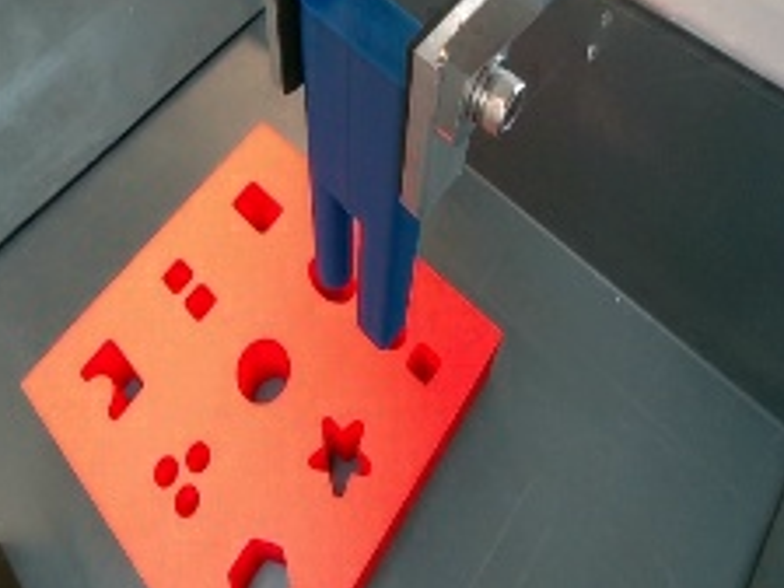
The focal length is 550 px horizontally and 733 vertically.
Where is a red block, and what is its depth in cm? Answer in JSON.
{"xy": [141, 309], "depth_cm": 37.7}
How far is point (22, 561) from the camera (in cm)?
35.6
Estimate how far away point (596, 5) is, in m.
0.34
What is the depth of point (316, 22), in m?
0.13
